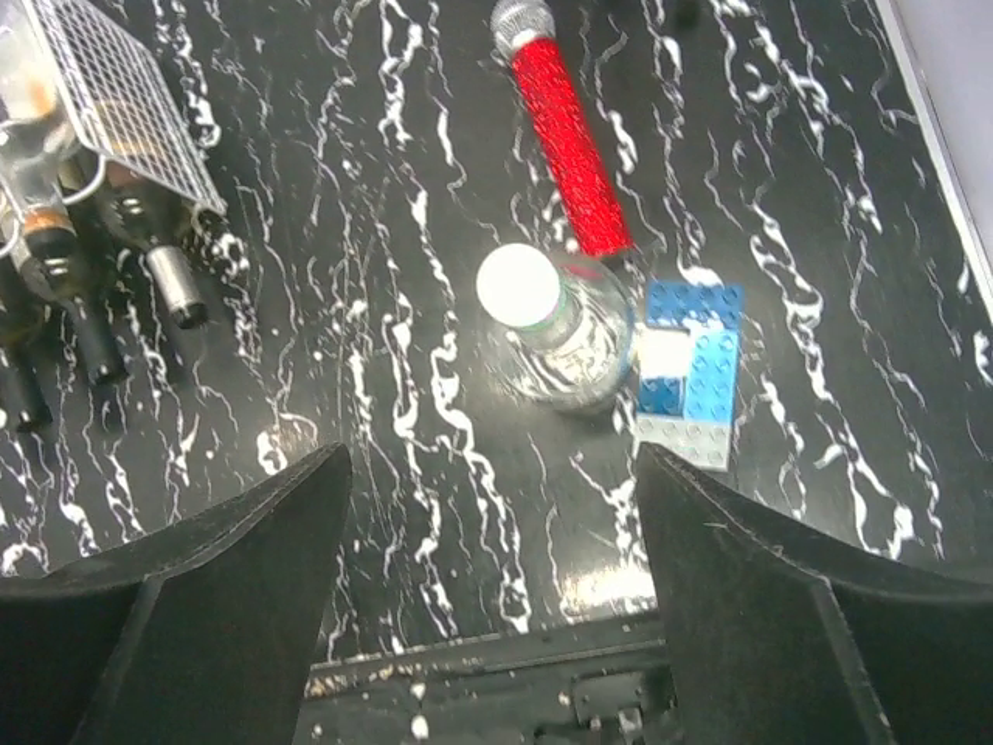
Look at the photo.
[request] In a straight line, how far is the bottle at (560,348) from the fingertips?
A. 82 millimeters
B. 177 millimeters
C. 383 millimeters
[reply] B. 177 millimeters
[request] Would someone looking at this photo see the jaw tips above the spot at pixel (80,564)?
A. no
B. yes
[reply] B. yes
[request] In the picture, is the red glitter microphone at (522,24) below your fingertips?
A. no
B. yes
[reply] A. no
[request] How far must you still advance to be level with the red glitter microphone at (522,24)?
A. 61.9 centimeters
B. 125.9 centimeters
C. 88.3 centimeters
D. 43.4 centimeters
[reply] D. 43.4 centimeters
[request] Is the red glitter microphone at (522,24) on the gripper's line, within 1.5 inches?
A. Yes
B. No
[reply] B. No
